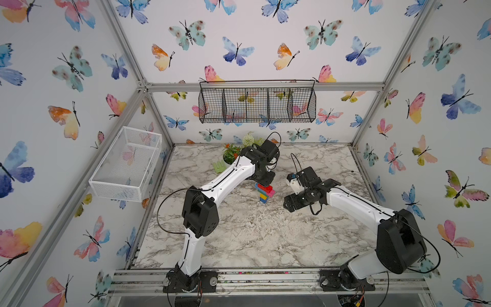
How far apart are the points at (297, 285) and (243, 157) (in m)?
0.550
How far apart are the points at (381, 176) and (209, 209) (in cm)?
96.9
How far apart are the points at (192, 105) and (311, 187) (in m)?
0.770
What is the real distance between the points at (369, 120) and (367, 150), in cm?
17.4
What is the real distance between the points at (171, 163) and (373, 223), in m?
1.041
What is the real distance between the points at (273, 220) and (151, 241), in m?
0.557
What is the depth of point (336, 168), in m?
1.115
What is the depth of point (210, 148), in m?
1.213
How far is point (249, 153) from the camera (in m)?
0.624
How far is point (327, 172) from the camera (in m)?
1.103
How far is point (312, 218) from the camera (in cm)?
92.4
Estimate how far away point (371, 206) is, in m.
0.506
